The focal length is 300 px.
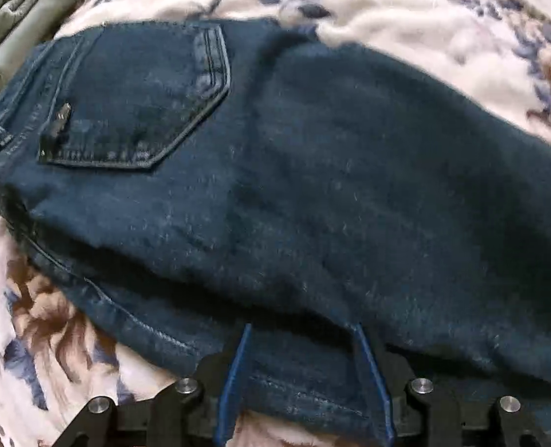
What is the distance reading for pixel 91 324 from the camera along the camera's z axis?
0.141 metres

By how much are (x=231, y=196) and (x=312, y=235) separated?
38 mm

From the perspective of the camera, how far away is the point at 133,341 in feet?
0.415

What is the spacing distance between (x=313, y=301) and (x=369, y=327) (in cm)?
2.3

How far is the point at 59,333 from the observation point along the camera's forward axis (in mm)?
145

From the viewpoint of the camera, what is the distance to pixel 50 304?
0.148 m

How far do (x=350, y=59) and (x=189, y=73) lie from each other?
85 millimetres

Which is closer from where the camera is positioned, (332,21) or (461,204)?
(461,204)

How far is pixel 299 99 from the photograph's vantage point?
0.434 ft

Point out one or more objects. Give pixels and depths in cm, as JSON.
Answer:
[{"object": "jeans", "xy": [324, 191], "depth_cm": 11.8}]

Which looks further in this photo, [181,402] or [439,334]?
[439,334]

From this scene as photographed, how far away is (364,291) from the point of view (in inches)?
4.30

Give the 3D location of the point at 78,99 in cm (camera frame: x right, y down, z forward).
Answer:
(-13.3, -8.5, 15.8)

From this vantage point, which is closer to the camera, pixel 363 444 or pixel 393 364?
pixel 393 364

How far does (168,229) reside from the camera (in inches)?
4.84

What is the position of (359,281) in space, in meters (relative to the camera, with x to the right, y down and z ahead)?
(0.032, 0.022, 0.110)

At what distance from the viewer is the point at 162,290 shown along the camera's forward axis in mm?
131

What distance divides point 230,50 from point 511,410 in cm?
19.7
